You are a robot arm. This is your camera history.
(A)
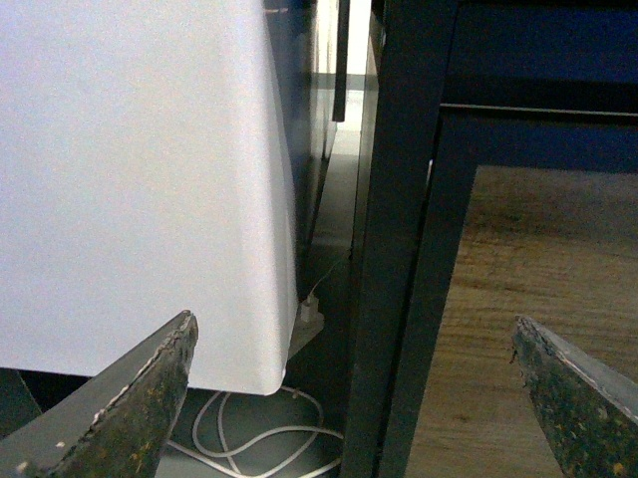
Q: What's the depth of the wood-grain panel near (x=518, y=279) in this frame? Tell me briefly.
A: Close to 31.6 centimeters.
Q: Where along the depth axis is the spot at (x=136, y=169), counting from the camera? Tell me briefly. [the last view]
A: 26.2 centimeters, roughly.
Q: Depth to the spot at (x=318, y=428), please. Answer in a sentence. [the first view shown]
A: The camera is 68.2 centimeters from the spot at (x=318, y=428).
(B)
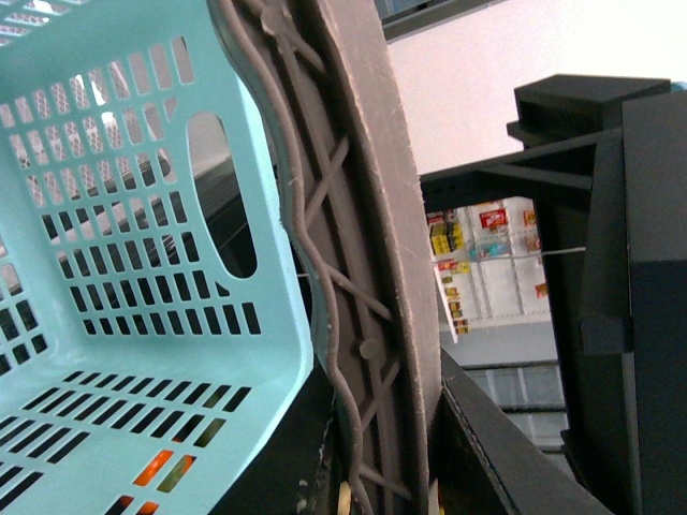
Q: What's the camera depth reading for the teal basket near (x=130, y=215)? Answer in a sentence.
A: It's about 28.5 centimeters away.
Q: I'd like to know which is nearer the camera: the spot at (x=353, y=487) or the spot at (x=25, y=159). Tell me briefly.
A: The spot at (x=353, y=487), I think.
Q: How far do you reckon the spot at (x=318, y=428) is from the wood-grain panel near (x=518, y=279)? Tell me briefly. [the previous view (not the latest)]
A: roughly 49.5 centimeters
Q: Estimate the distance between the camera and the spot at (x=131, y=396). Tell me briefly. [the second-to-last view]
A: Maybe 7.0 centimeters.
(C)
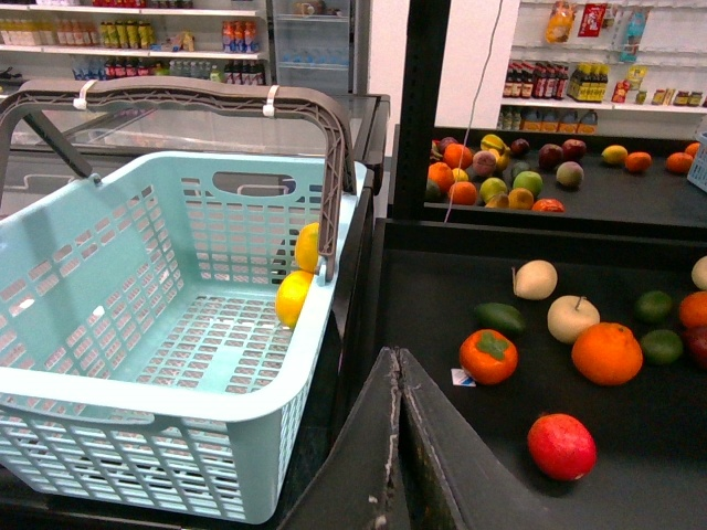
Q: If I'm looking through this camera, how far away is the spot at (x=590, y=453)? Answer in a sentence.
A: The spot at (x=590, y=453) sits about 53.5 centimeters away.
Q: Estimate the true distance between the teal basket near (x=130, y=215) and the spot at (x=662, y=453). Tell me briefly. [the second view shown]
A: About 40.6 centimeters.
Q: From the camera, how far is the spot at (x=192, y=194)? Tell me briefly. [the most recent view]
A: Roughly 54.9 centimeters from the viewpoint.
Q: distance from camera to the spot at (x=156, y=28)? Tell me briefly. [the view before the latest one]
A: 23.5 centimeters, roughly.
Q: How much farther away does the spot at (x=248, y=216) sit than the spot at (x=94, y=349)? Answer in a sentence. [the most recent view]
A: The gap is 11.9 centimeters.
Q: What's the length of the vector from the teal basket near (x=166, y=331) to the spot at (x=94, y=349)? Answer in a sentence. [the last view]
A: I get 10.0 centimeters.
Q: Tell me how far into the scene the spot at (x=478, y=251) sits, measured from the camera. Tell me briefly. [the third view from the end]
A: Looks like 30.2 centimeters.
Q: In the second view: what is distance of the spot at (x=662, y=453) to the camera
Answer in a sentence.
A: It's about 30.1 centimeters away.
